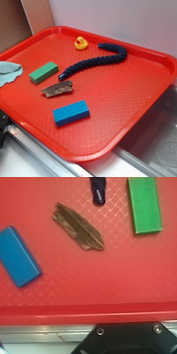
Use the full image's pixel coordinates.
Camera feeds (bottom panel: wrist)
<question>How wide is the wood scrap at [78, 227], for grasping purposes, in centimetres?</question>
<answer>I'd say 2.5cm.</answer>
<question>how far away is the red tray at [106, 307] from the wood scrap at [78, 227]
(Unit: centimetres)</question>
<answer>Looks like 9.2cm.</answer>
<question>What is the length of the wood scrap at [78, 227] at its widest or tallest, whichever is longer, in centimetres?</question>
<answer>I make the wood scrap at [78, 227] about 7.0cm.</answer>
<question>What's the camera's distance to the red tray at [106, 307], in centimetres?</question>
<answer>28.2cm from the camera.</answer>
